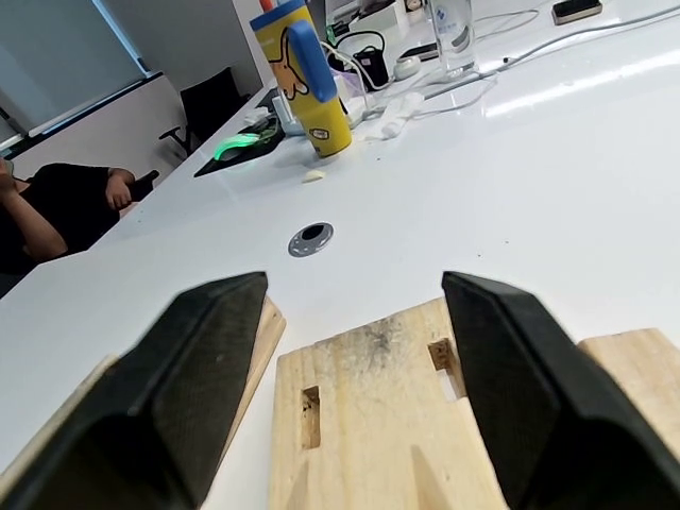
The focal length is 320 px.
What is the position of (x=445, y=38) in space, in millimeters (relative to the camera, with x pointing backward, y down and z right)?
(-547, -396, 172)

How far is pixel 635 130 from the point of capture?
29.5cm

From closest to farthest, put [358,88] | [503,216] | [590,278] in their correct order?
[590,278] → [503,216] → [358,88]

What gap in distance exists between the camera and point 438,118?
48.9 centimetres

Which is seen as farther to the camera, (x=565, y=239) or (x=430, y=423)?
(x=565, y=239)

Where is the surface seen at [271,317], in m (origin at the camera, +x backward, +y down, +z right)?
(-0.288, 0.040, -0.065)

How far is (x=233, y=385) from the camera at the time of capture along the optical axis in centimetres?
7.7

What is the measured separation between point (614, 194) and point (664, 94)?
0.177 metres

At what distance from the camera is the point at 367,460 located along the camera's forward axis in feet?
0.521

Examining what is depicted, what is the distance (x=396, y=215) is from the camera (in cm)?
34.8

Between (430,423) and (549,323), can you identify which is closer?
(549,323)

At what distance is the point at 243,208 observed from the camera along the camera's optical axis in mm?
531

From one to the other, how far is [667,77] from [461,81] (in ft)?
0.940

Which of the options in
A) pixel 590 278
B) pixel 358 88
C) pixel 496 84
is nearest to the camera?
pixel 590 278

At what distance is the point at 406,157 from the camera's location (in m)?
0.436

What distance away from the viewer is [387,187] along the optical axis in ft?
1.307

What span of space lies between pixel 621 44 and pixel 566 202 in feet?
1.188

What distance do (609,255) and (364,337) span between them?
174 mm

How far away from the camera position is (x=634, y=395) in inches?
5.51

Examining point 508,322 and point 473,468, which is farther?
point 473,468

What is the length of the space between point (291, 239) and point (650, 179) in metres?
0.338

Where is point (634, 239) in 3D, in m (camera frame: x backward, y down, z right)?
(-0.218, -0.022, 0.197)

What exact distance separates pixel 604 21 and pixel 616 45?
5.03 inches
